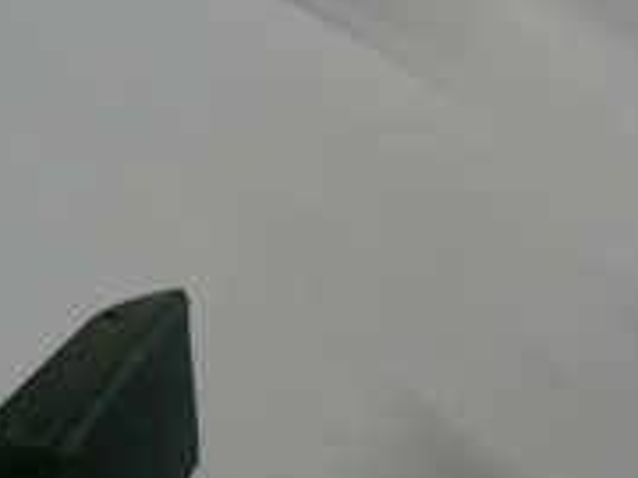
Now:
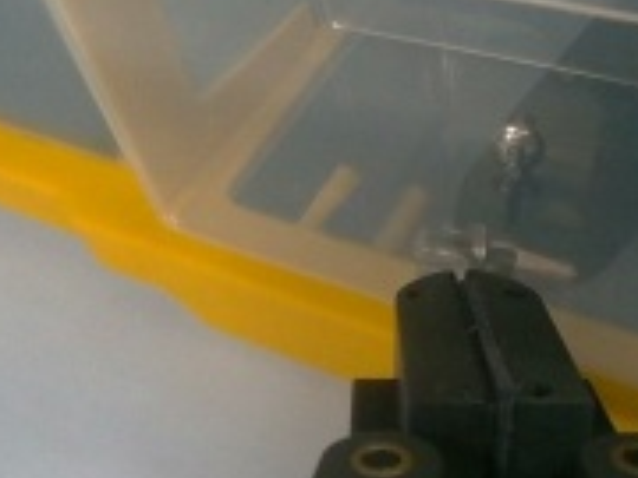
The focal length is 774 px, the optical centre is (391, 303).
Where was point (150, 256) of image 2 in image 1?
out of view
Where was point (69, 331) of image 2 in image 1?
out of view
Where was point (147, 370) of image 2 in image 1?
out of view
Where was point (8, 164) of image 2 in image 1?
out of view
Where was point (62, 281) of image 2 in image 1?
out of view
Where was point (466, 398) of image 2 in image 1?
on the gripper
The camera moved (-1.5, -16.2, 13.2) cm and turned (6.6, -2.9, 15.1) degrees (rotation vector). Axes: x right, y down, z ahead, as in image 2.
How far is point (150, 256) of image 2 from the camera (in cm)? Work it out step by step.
Same point in image 1: out of view, so can't triangulate
Depth by eye: about 14.4 cm
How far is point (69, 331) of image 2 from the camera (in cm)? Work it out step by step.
Same point in image 1: out of view, so can't triangulate
Depth by eye: about 16.4 cm
